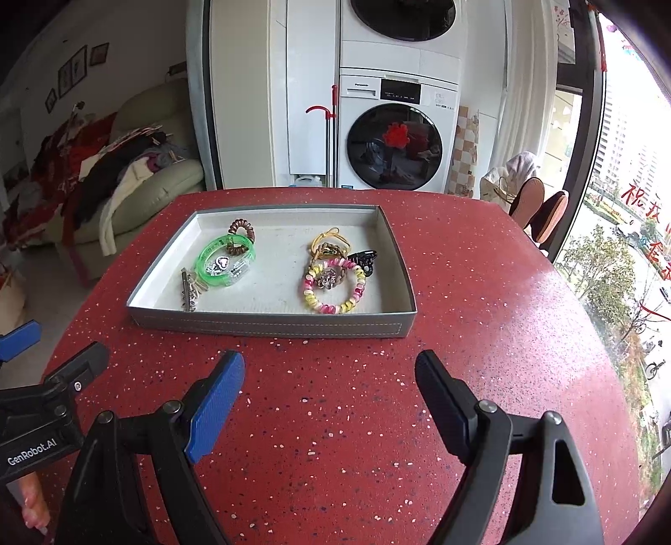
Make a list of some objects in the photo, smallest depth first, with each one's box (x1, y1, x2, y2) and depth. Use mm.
1. colorful beaded bracelet: [303, 258, 366, 314], 255 mm
2. gray shallow box: [127, 205, 416, 338], 264 mm
3. silver hair clip: [181, 268, 208, 312], 273 mm
4. green plastic bracelet: [195, 234, 255, 287], 280 mm
5. black hair claw clip: [348, 250, 377, 278], 288 mm
6. brown spiral hair tie: [226, 218, 255, 256], 316 mm
7. brown slipper: [509, 177, 545, 230], 674 mm
8. white washing machine: [337, 70, 459, 193], 1078 mm

